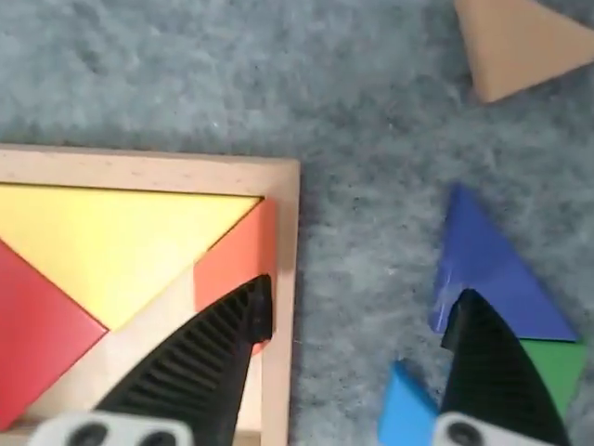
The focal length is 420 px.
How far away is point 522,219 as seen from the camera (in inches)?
5.21

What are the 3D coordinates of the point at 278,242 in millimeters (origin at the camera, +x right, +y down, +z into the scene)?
(-8, 6, 131)

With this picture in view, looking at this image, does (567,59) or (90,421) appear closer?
(90,421)

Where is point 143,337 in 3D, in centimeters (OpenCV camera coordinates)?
(-6.0, 4.2, 15.4)

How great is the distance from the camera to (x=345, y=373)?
6.21 inches

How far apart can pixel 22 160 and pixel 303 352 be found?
0.368ft

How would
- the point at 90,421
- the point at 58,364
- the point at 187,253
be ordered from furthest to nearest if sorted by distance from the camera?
the point at 58,364 → the point at 187,253 → the point at 90,421

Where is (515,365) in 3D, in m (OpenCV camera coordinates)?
(0.046, 0.031, 0.091)

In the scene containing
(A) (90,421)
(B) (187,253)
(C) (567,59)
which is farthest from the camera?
(B) (187,253)

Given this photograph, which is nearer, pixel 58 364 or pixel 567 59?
pixel 567 59

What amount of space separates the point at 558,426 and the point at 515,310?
61 millimetres

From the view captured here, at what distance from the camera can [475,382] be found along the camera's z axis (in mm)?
87

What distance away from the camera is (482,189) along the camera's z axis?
0.426 feet

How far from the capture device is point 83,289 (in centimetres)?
14.2

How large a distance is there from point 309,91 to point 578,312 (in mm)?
116

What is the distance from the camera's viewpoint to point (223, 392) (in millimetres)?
85

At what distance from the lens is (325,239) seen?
0.139m

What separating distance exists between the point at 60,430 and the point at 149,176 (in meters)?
0.074

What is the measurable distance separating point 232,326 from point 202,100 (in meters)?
0.068

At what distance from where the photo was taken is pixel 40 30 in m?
0.123

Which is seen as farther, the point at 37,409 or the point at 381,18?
the point at 37,409

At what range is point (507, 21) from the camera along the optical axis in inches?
4.29
